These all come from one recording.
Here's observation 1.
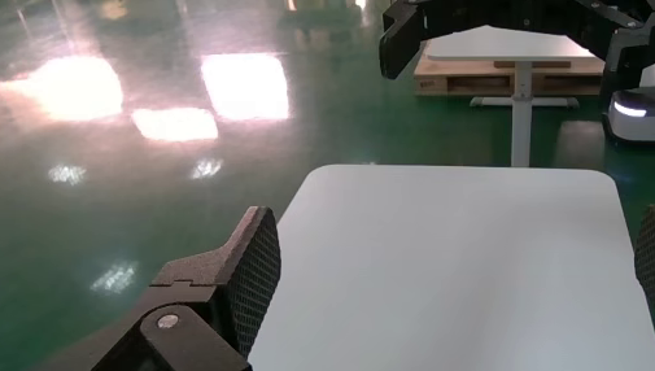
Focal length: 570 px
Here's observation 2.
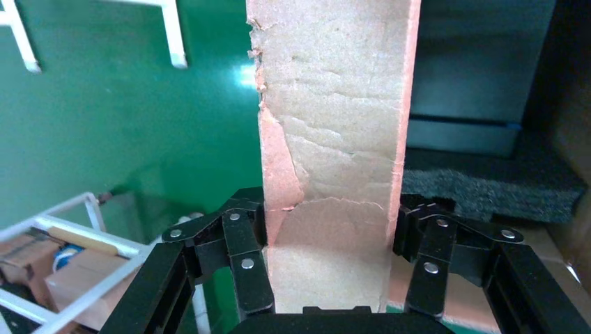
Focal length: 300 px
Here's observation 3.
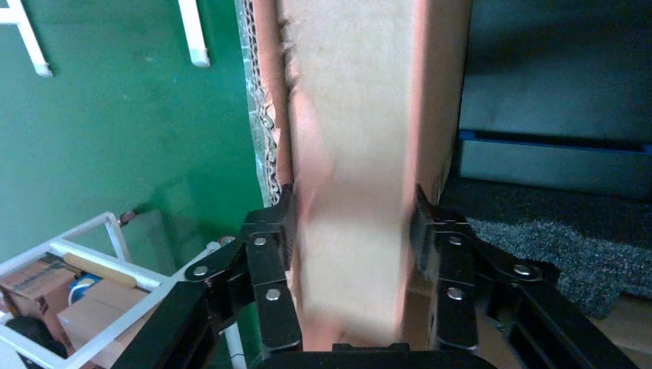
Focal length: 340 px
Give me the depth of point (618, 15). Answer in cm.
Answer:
Approximately 28 centimeters.
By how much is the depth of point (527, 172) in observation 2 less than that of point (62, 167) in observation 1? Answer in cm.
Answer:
227 centimeters.
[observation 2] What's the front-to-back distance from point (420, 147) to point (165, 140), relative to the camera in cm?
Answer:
Approximately 115 centimeters.
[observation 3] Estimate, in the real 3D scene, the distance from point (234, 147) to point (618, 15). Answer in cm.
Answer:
Approximately 129 centimeters.
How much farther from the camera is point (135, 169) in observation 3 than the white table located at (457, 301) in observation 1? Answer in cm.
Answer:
108 centimeters.
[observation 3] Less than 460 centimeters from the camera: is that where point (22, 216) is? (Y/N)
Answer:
Y.
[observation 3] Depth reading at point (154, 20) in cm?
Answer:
Approximately 129 centimeters.
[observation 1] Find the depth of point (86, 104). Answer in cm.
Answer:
Approximately 313 centimeters.
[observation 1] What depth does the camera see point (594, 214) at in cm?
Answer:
Approximately 83 centimeters.
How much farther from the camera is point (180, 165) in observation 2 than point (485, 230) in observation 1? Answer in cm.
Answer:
81 centimeters.
